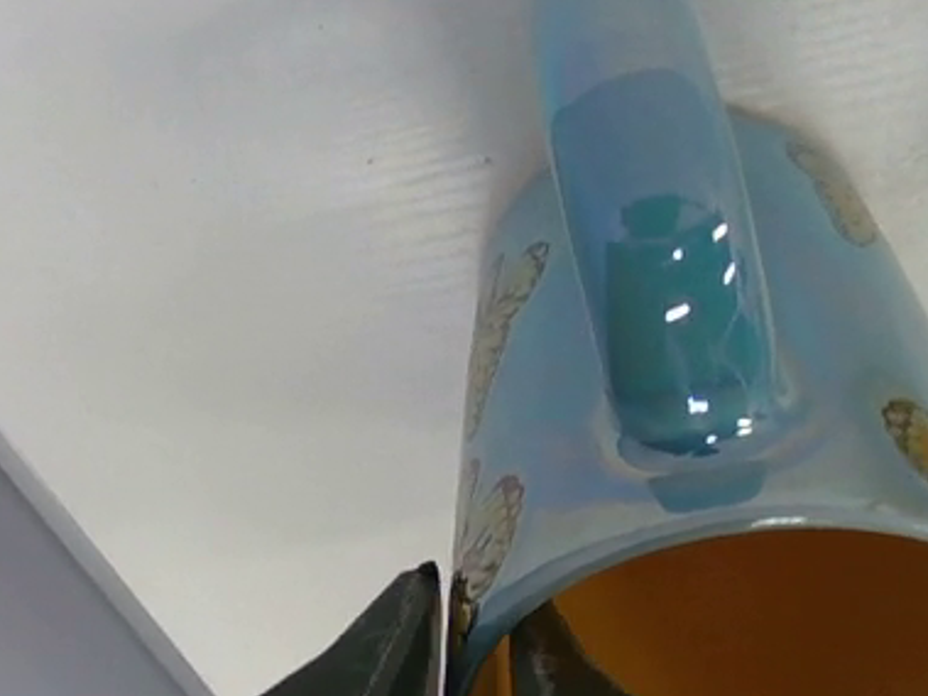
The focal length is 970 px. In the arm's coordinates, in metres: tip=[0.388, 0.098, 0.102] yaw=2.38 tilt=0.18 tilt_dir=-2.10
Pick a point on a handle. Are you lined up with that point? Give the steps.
Handle: pixel (645, 160)
Going straight down, the gripper lands at: (469, 599)
Offset right in the image ≈ 0.019 m
Offset up in the image ≈ 0.074 m
Image right, in the arm's axes = (cos(yaw), sin(yaw)) = (cos(2.38), sin(2.38)) = (-0.724, 0.690)
Image up, in the arm's axes = (-sin(yaw), cos(yaw)) = (-0.690, -0.724)
Move = offset right × image right + offset up × image up = 0.019 × (-0.724, 0.690) + 0.074 × (-0.690, -0.724) = (-0.065, -0.040) m
New position = tip + move = (0.388, 0.098) + (-0.065, -0.040) = (0.323, 0.058) m
Distance to move = √((-0.065)² + (-0.040)²) = 0.076 m
Lined up (within 0.02 m)? 0.076 ≥ 0.02, so no
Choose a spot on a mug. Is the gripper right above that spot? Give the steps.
Mug: pixel (733, 459)
Going straight down, the gripper lands at: (469, 599)
Offset right in the image ≈ 0.031 m
Offset up in the image ≈ 0.046 m
Image right, in the arm's axes = (cos(yaw), sin(yaw)) = (cos(2.38), sin(2.38)) = (-0.724, 0.690)
Image up, in the arm's axes = (-sin(yaw), cos(yaw)) = (-0.690, -0.724)
Move = offset right × image right + offset up × image up = 0.031 × (-0.724, 0.690) + 0.046 × (-0.690, -0.724) = (-0.054, -0.012) m
New position = tip + move = (0.388, 0.098) + (-0.054, -0.012) = (0.334, 0.086) m
Distance to move = √((-0.054)² + (-0.012)²) = 0.055 m
Lined up (within 0.02 m)? 0.055 ≥ 0.02, so no
